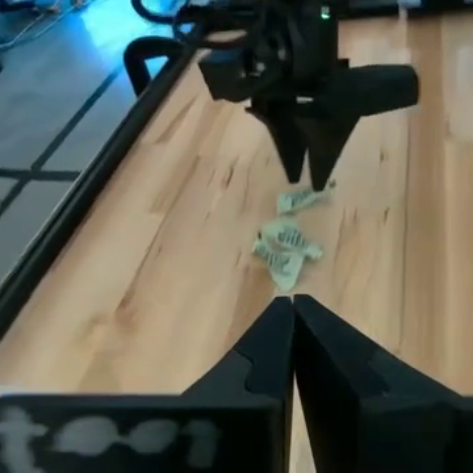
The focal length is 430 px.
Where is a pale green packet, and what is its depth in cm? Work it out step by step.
Position in the image: (281, 230)
Edges: (270, 222), (321, 256)
Size in the image = √((321 − 270)² + (256 − 222)²) = 61 px
True size ≈ 5.5 cm
Distance = focal length × true size ÷ size in the image = 430 × 5.5 ÷ 61 = 38.8 cm
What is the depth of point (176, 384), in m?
0.307
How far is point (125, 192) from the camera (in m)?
0.469
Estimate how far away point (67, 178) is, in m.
2.101
